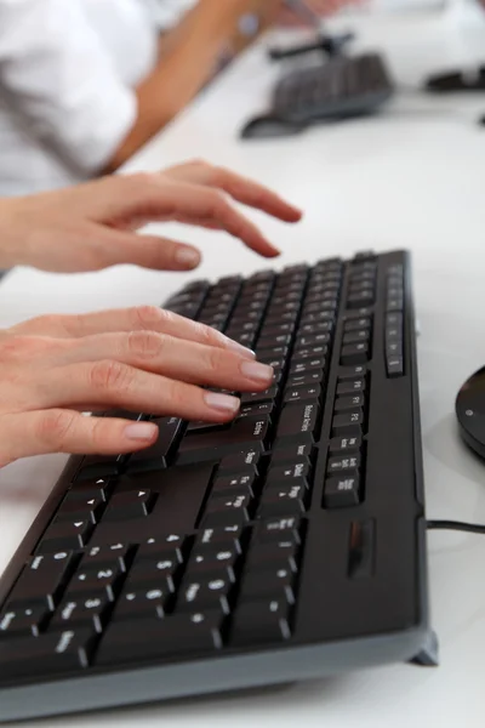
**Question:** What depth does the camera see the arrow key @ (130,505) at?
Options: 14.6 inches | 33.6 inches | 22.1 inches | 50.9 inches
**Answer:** 14.6 inches

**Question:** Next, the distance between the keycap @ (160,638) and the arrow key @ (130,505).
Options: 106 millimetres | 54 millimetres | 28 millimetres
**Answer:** 54 millimetres

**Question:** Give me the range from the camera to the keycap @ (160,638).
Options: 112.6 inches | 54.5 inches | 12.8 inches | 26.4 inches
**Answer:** 12.8 inches

